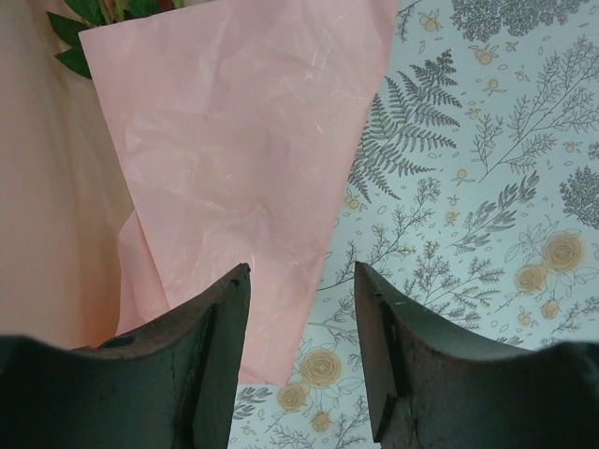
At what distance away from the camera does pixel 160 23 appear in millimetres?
273

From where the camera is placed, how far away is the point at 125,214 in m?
0.341

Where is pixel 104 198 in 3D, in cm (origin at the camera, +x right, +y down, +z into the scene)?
(-18.7, -2.5, 33.9)

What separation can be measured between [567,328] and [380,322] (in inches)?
14.40

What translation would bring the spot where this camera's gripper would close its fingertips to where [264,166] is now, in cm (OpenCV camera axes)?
(-3.3, -7.1, 17.1)

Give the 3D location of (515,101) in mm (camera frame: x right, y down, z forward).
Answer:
(198, -117, 342)

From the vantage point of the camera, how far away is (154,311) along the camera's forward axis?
0.340 m

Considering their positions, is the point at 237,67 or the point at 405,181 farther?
the point at 405,181

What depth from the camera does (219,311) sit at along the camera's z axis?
0.097m

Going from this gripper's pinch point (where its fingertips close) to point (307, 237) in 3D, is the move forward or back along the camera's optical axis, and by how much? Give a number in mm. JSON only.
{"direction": "forward", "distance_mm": 197}

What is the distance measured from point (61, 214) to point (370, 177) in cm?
28.4

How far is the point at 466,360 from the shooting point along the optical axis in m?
0.046

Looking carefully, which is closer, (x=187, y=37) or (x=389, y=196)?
(x=187, y=37)

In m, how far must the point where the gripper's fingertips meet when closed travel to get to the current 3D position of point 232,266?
0.206

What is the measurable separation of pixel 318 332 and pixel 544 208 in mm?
249

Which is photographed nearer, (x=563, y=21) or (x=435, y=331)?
(x=435, y=331)

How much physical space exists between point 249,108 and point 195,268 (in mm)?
154

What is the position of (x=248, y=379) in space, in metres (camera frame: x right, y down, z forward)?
(-0.055, 0.149, 0.353)

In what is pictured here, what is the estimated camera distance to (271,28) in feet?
0.924

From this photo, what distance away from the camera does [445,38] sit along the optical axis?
1.101ft

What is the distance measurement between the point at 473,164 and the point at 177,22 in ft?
0.921

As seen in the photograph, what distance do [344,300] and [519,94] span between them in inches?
10.06

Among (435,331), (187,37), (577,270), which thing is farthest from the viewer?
(577,270)

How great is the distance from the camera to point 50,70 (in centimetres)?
32.1

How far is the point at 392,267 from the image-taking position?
351 mm

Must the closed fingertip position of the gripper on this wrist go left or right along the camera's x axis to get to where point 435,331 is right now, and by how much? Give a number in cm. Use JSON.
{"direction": "right", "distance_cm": 3.1}

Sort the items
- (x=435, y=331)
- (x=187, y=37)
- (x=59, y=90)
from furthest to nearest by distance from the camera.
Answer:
(x=59, y=90), (x=187, y=37), (x=435, y=331)
